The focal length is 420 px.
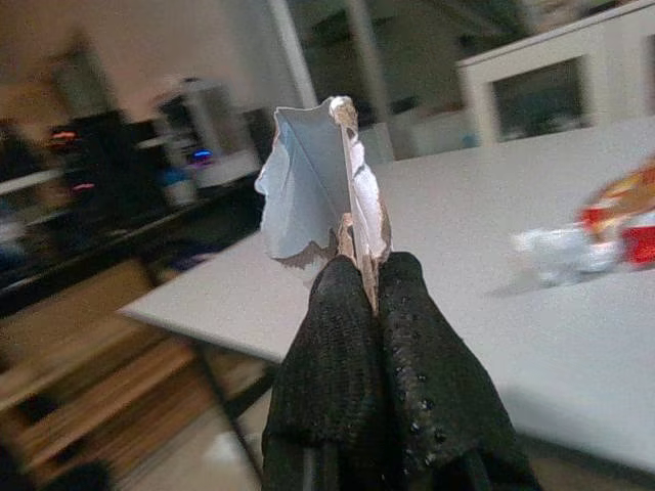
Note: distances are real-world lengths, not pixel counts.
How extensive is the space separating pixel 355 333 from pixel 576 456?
193mm

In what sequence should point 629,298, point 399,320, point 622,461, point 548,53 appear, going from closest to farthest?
1. point 399,320
2. point 622,461
3. point 629,298
4. point 548,53

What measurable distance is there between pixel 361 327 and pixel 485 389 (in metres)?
0.020

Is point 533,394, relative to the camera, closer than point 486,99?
Yes

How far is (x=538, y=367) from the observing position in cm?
24.9

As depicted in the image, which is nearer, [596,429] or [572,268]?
[596,429]

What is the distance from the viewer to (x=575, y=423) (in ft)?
0.680

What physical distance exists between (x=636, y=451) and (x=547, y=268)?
0.177 metres

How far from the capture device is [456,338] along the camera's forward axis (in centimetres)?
6.8

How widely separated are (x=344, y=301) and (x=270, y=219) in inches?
2.95

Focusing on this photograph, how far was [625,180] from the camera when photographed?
337 millimetres

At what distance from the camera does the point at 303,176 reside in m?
0.134

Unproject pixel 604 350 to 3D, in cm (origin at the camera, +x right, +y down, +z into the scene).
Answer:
(16.3, 6.3, 24.7)

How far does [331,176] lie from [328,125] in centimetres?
1.6

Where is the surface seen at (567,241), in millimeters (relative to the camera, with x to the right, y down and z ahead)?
(196, -2, 344)

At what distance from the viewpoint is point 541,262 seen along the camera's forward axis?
35.4 cm

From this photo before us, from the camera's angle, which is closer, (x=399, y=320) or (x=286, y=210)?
(x=399, y=320)

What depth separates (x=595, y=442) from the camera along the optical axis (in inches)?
7.72

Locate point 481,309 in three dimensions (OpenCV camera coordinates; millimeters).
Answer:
(117, 50, 321)

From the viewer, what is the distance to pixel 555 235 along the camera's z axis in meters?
0.352

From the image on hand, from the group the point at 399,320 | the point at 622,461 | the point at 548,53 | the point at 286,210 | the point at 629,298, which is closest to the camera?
the point at 399,320

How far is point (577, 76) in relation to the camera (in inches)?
39.18
